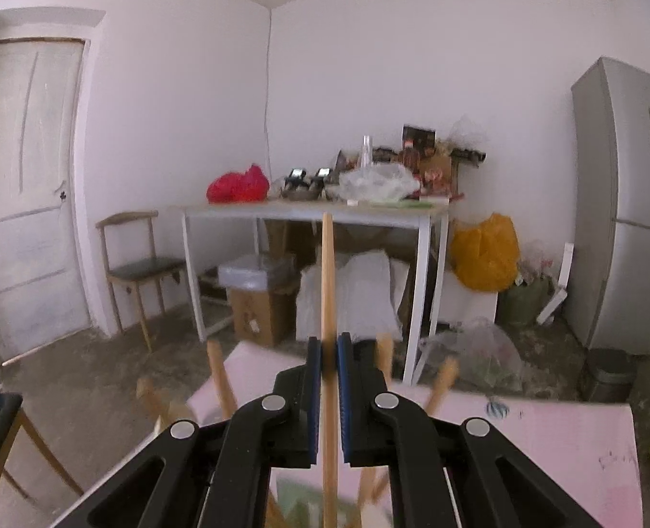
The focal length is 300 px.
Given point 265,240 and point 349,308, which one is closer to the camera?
point 349,308

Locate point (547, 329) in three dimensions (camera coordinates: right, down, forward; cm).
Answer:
(139.2, 39.8, 143.6)

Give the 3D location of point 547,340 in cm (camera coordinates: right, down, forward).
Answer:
(129.0, 43.3, 131.8)

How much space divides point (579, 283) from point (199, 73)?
2.94 metres

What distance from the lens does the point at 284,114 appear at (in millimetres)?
2289

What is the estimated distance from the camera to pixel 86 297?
143.4cm

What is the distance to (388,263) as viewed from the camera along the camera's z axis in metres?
1.46

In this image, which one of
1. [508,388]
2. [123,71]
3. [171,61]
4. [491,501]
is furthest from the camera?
[171,61]

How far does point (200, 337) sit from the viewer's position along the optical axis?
57.49 inches

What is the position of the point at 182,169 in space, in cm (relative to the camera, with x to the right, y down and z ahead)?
(-96.8, -64.9, 178.0)

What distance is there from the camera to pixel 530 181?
1.54 meters

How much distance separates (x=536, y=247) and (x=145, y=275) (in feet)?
7.64

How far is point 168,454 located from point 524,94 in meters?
2.27

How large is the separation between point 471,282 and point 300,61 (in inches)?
86.53

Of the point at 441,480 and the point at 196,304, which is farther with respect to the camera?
the point at 196,304

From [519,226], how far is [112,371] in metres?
2.51

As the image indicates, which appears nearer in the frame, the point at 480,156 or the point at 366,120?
the point at 480,156

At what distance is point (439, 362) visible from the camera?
1.13 m

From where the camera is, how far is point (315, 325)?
1.46 m

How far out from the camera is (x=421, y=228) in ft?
2.58

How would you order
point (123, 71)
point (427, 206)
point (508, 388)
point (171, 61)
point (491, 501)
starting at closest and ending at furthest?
point (491, 501)
point (427, 206)
point (508, 388)
point (123, 71)
point (171, 61)

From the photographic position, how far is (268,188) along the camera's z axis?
1.28 meters

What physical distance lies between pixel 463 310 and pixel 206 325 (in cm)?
147.5
